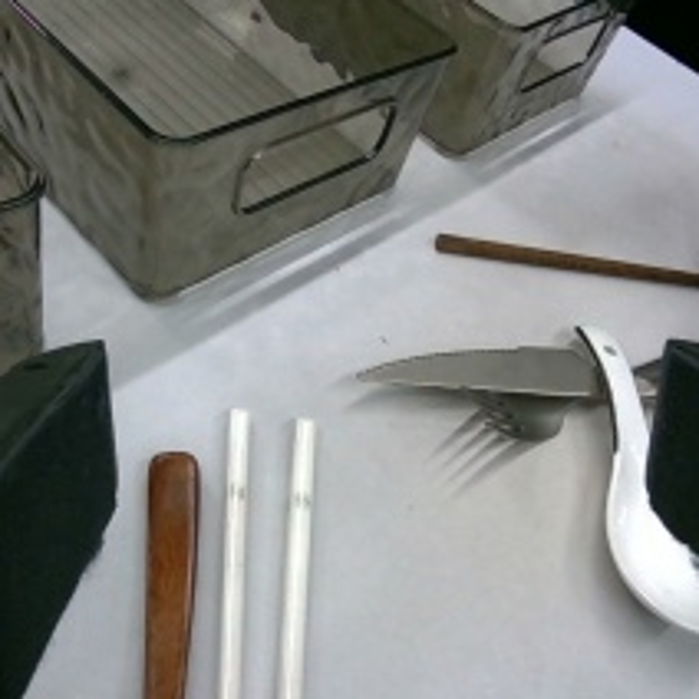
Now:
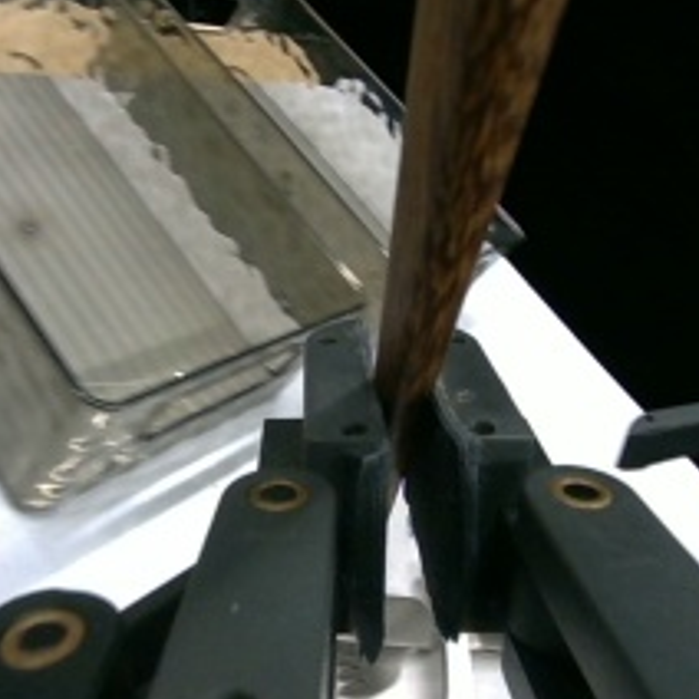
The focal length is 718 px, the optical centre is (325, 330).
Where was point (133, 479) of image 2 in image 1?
[251, 269]
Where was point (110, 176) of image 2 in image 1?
[193, 23]
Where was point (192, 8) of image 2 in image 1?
out of view
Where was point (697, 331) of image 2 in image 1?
out of view
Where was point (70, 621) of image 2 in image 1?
on the gripper
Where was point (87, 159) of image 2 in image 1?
[168, 12]
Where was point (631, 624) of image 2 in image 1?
on the gripper
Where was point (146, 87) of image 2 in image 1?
out of view
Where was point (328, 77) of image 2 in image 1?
out of view
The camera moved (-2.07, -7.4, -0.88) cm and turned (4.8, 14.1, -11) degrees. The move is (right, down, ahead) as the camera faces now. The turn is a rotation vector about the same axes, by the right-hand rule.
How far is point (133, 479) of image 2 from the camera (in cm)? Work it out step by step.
In image 1: (251, 269)
Lens distortion: small
Without the rotation = (251, 269) rotated by (-4.8, -14.1, 11) degrees = (74, 296)
Parallax in y = 296 - 479 = -183 px
Pixels from centre = 296 - 330 = -34 px
Depth = (focal length * move down - pixels from centre * move ahead) / parallax = (718 * (-7.4) - (-34) * (-0.88)) / (-183) = (-5313.2 - 29.92) / (-183) = -5343.12 / (-183) = 29.2 cm
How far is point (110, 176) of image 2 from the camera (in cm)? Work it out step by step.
In image 1: (193, 23)
Lens distortion: small
Without the rotation = (193, 23) rotated by (-4.8, -14.1, 11) degrees = (67, 37)
Parallax in y = 37 - 176 = -139 px
Pixels from centre = 37 - 330 = -293 px
Depth = (focal length * move down - pixels from centre * move ahead) / parallax = (718 * (-7.4) - (-293) * (-0.88)) / (-139) = (-5313.2 - 257.84) / (-139) = -5571.04 / (-139) = 40.1 cm
